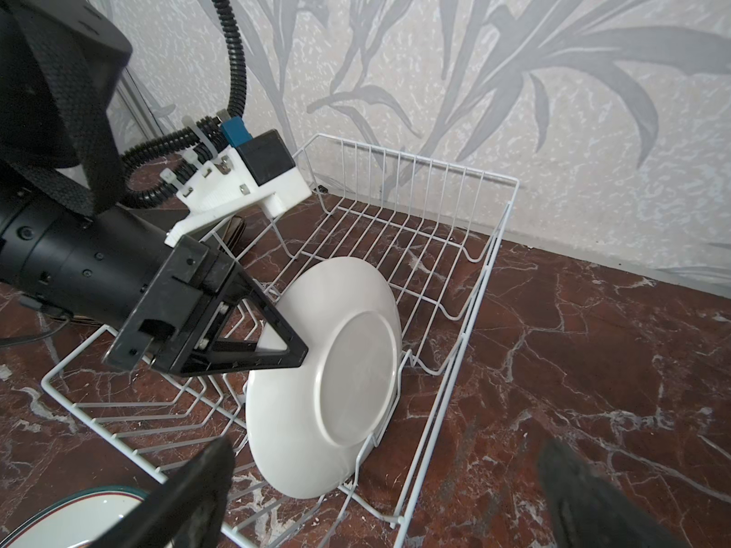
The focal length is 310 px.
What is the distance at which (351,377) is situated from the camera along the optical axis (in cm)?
26.6

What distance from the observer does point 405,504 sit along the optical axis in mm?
299

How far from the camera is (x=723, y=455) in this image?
0.973ft

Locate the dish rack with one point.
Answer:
(428,165)

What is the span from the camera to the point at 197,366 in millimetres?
179

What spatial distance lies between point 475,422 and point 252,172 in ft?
1.06

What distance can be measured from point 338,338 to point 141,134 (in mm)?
804

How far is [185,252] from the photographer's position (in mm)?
156

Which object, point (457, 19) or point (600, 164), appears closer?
point (457, 19)

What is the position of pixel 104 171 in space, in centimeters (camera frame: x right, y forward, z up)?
(-10.5, 13.1, 3.9)

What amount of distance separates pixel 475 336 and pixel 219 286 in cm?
32.9

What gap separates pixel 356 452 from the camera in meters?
0.28

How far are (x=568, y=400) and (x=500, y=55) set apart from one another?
1.318ft

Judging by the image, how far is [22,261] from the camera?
145mm

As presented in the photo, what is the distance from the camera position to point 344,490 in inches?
12.16

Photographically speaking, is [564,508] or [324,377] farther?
[324,377]

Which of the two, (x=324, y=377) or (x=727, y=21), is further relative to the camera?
(x=727, y=21)

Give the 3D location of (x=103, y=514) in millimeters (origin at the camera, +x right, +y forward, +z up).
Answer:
(-244, 299, -211)
